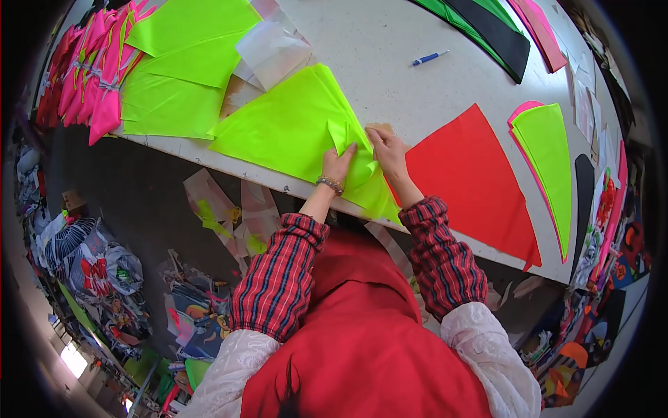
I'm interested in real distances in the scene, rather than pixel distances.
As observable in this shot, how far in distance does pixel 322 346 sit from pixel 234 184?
125.1cm

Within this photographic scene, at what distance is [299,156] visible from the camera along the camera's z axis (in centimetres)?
48.7

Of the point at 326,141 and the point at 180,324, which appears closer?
the point at 326,141

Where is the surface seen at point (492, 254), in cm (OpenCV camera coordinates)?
(56.8, 17.8, 58.5)

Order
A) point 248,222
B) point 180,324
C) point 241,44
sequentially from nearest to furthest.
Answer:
1. point 241,44
2. point 248,222
3. point 180,324

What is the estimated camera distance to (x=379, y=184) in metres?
0.511

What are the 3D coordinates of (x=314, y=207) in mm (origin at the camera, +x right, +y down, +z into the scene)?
(-30, 6, 395)

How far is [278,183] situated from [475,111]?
1.846 feet

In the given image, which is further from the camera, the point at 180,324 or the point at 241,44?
the point at 180,324

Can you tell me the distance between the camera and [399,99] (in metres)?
0.450

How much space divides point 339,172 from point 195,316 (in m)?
1.838

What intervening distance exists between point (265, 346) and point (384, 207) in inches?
16.34

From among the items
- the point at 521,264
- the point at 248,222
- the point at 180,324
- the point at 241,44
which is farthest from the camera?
the point at 180,324

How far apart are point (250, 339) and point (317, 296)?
0.712 feet

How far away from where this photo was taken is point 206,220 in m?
1.308

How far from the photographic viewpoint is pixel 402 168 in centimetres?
39.3

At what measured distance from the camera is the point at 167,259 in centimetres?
142.8

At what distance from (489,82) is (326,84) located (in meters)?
0.477

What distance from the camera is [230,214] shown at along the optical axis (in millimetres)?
1308

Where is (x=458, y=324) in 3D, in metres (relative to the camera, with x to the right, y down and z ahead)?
(0.177, 0.167, 0.225)

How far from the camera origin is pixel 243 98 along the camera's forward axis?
1.446 feet

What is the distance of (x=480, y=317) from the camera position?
0.210 metres

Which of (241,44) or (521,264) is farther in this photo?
(521,264)
